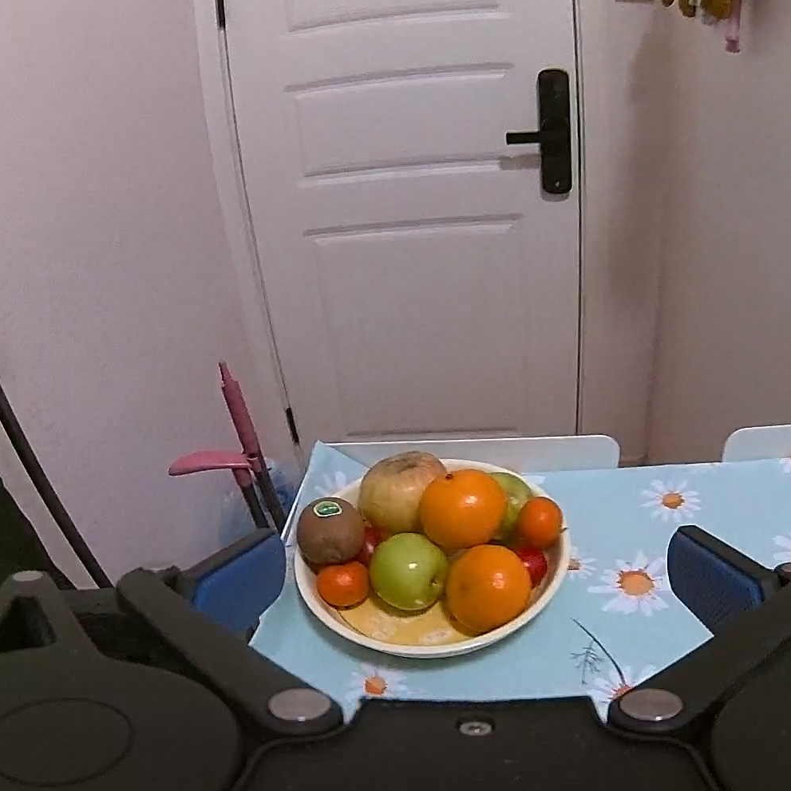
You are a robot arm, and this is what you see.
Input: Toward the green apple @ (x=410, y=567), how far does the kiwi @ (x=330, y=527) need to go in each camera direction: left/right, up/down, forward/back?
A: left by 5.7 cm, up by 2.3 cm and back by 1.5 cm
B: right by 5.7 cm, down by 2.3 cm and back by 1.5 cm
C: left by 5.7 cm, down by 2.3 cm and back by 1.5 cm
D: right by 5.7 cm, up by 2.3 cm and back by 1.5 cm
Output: B: right by 5.7 cm, down by 2.3 cm and back by 1.5 cm
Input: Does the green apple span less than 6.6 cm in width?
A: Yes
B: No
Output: A: Yes
